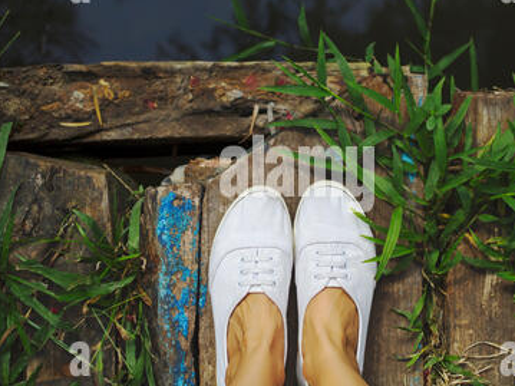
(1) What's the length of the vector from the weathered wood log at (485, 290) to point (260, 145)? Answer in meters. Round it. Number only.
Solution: 0.30
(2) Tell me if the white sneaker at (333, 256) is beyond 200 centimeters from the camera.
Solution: No.
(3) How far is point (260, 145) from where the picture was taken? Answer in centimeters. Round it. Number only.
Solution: 67
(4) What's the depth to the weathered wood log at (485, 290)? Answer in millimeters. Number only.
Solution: 660
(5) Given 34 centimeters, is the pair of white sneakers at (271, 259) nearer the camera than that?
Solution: No.
